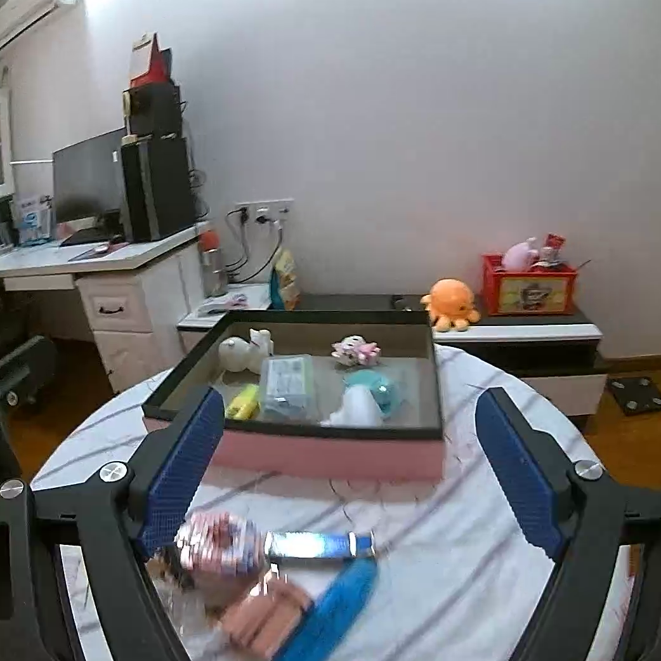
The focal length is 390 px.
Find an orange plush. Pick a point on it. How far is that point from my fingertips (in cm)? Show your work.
Where the fingertips would meet: at (349, 398), depth ≈ 12.9 cm
Orange plush: at (448, 304), depth ≈ 122.4 cm
Forward = object depth − fingertip depth = 122.4 − 12.9 = 109.5 cm
Right of the fingertips ≈ 32.5 cm
Down from the fingertips ≈ 0.7 cm
Distance = √(forward² + right² + down²) = √(109.5² + 32.5² + 0.7²) = 114.2 cm
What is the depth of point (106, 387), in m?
1.666
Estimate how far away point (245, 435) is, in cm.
31.1
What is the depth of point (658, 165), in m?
1.192
